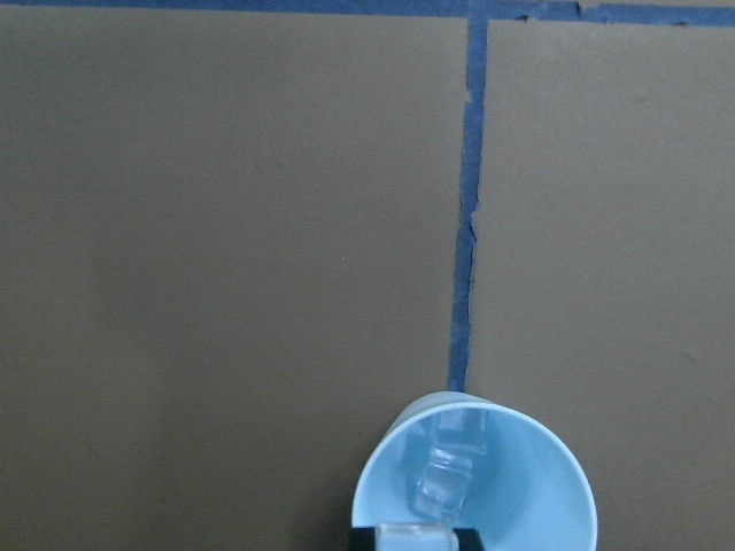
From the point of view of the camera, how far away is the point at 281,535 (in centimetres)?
25.2

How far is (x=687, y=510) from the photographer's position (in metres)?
0.243

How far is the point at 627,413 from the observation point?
0.810 feet

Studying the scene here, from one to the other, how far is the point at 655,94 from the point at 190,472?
0.287m

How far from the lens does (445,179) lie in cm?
25.6

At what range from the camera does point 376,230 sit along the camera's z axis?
0.257 meters

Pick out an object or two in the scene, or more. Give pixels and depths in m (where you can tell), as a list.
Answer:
- clear ice cube [412,535]
- cup [540,495]: 0.203 m

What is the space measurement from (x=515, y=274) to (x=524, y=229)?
0.022 meters

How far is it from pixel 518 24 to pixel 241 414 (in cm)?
23.2

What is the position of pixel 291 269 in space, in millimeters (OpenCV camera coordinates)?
(-38, -2, 258)

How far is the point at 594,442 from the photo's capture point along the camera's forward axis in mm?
247

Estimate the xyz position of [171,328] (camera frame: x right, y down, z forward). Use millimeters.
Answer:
(-96, 27, 260)

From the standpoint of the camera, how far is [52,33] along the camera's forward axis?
0.270m

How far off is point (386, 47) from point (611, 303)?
0.164 meters

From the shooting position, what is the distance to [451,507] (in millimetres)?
244
